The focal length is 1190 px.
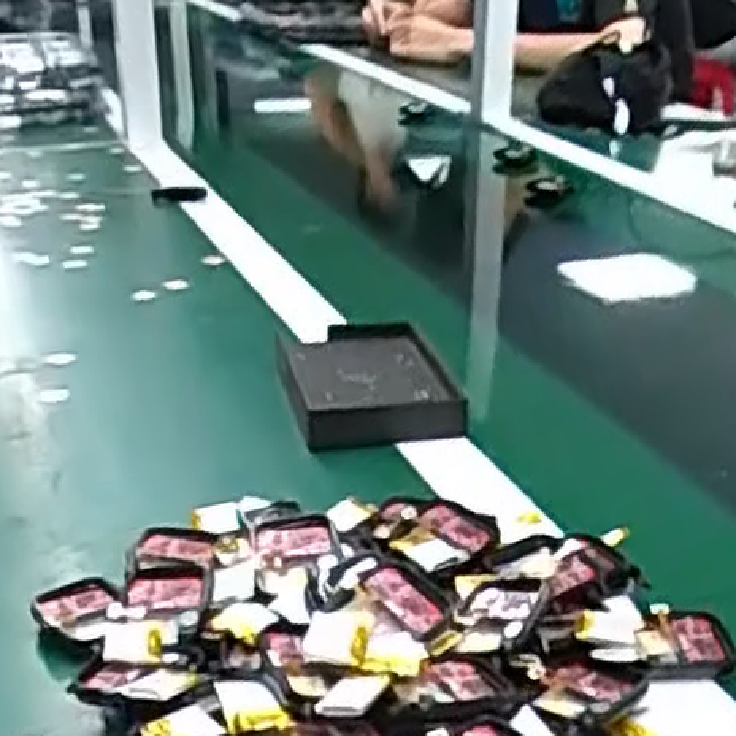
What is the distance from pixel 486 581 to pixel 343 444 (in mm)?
200

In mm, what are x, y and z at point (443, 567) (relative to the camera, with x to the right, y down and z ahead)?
(30, 81, 475)

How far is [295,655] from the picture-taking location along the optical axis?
1.372ft

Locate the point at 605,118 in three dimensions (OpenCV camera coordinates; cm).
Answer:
(29.5, -30.4, 153.4)

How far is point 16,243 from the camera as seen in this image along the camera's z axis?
102.8 centimetres

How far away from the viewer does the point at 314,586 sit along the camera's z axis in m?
0.450

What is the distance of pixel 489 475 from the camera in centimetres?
65.9

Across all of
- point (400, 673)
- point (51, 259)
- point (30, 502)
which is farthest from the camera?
point (51, 259)

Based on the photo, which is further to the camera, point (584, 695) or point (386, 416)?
point (386, 416)

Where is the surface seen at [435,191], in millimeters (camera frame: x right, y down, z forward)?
(128, -330, 2337)

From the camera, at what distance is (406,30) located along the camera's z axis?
6.848ft

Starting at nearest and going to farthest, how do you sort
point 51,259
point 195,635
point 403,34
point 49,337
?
point 195,635
point 49,337
point 51,259
point 403,34

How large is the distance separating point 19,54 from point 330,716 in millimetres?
1238

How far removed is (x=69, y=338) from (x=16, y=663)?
0.365 meters

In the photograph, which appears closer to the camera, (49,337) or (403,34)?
(49,337)

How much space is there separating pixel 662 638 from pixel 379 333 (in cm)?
34.4

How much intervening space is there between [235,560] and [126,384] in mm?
293

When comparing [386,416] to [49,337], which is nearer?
[386,416]

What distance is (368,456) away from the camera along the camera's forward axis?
65.6 centimetres

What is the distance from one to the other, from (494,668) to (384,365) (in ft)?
1.124

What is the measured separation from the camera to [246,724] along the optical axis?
395mm

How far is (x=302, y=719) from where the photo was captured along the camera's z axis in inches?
15.41

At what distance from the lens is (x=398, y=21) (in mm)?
2079
